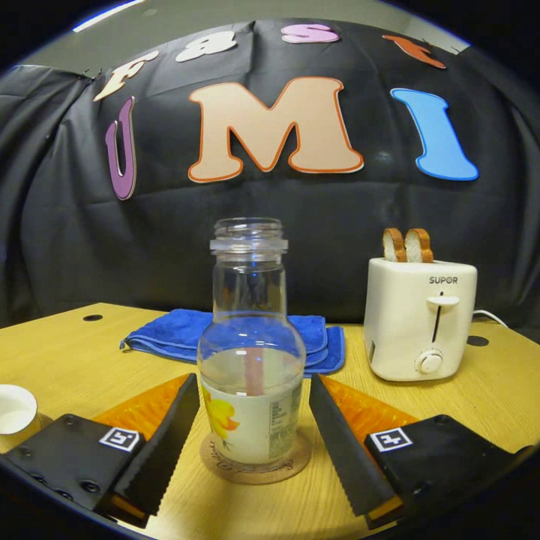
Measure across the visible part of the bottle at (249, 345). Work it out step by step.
Actual size ~ 5.4 cm
Opposite edges: (198, 347), (303, 344)
Size in pixels = sqrt((303 - 198)**2 + (347 - 344)**2) = 105 px
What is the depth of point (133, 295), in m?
0.62
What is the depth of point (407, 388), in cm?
22.5
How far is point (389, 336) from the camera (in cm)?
24.2
